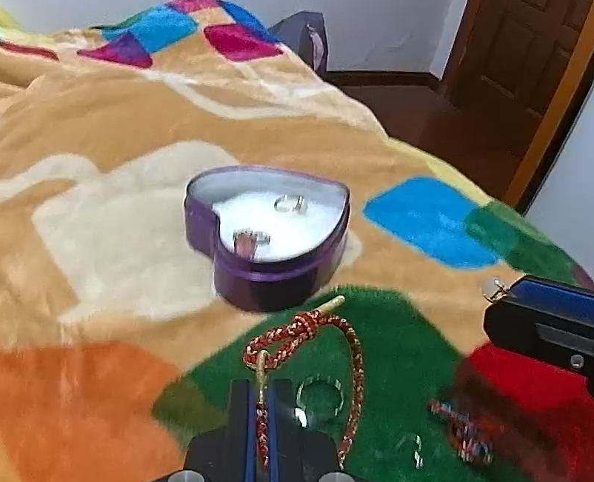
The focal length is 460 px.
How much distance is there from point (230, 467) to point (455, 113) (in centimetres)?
225.9

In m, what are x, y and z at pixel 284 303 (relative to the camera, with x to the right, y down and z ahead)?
(-0.006, 0.033, 0.241)

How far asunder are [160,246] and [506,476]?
0.233 m

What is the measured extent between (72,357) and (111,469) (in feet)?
0.238

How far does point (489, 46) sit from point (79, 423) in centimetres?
219.8

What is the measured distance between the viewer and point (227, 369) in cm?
20.9

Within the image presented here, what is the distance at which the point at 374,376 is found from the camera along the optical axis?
0.216 m

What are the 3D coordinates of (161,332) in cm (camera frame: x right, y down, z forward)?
(-6.7, 4.5, 21.7)

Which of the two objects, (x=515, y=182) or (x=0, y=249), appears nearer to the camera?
(x=0, y=249)

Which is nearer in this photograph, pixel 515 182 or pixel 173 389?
pixel 173 389

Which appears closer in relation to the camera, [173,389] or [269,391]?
[269,391]

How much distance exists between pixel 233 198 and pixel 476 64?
2.078 m

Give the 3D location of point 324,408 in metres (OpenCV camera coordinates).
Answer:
(0.014, 0.076, 0.199)

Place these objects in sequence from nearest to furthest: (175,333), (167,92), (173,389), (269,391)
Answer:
1. (269,391)
2. (173,389)
3. (175,333)
4. (167,92)

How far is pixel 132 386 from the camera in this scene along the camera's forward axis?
7.51 inches

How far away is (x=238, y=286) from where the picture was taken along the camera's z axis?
232 millimetres

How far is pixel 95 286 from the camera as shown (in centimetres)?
23.7

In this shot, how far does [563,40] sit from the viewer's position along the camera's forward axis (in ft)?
4.923

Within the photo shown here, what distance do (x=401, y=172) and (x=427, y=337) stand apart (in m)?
0.172

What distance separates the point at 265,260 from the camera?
224 millimetres

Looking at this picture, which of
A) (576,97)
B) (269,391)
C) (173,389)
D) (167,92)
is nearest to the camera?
(269,391)

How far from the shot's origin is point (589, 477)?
7.25 inches

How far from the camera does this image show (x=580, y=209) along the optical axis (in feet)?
3.608
